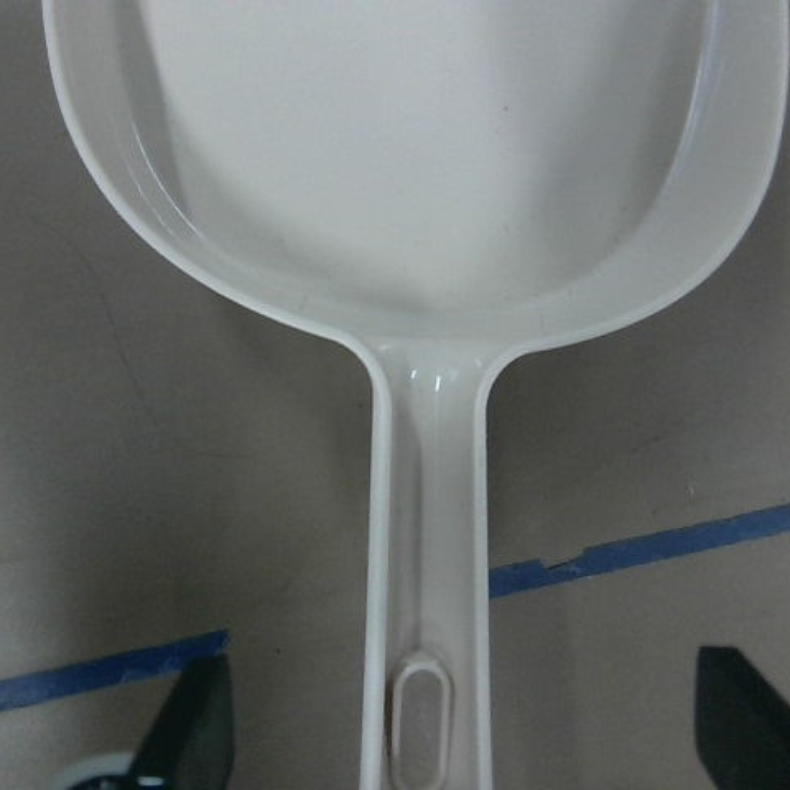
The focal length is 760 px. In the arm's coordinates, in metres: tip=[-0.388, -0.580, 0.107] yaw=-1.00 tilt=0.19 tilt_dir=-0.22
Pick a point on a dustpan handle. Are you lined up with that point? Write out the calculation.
Dustpan handle: at (427, 543)
Going straight down, the gripper lands at: (430, 628)
Error right in the image ≈ 0.000 m
Error up in the image ≈ 0.022 m
Image right, in the arm's axes = (cos(yaw), sin(yaw)) = (cos(-1.00), sin(-1.00)) = (0.540, -0.841)
Image up, in the arm's axes = (-sin(yaw), cos(yaw)) = (0.841, 0.540)
Move = error right × image right + error up × image up = 0.000 × (0.540, -0.841) + 0.022 × (0.841, 0.540) = (0.019, 0.012) m
Goal = tip + move = (-0.388, -0.580) + (0.019, 0.012) = (-0.369, -0.568) m
Length of the move = √(0.019² + 0.012²) = 0.022 m
Lined up (within 0.02 m)? 0.022 ≥ 0.02, so no
